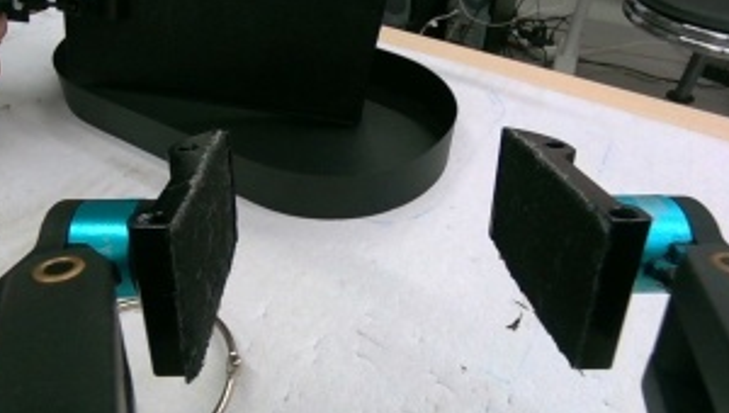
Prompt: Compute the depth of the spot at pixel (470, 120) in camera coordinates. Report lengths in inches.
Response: 14.5

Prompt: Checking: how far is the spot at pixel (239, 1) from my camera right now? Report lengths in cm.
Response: 31.2

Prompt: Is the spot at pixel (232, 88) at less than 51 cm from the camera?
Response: Yes

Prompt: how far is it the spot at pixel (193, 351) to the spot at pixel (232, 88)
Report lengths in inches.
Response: 11.1

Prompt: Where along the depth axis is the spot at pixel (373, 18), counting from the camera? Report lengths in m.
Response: 0.318

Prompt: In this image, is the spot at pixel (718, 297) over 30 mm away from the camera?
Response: Yes

